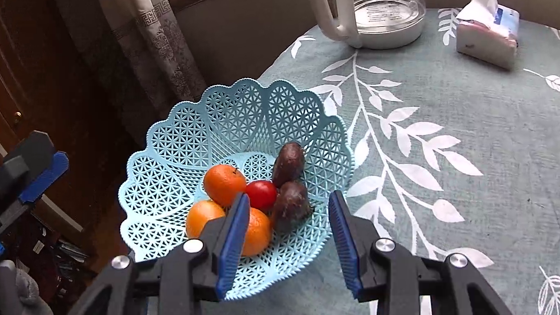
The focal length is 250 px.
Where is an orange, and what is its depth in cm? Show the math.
Location: (224, 180)
Endpoints: (209, 197), (238, 169)
Span in the image = sqrt((238 - 209)^2 + (197 - 169)^2) = 40 px
Real span: about 3.6 cm
Distance = focal length * real span / span in the image = 250 * 3.6 / 40 = 22.5 cm
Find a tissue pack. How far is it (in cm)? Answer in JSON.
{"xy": [487, 30], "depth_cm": 23.1}
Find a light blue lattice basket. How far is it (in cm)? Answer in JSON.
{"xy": [240, 124], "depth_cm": 27.9}
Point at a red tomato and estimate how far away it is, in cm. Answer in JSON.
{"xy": [262, 192], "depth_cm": 20.4}
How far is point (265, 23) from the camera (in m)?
0.711
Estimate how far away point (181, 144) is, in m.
0.265
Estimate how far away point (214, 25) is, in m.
0.806
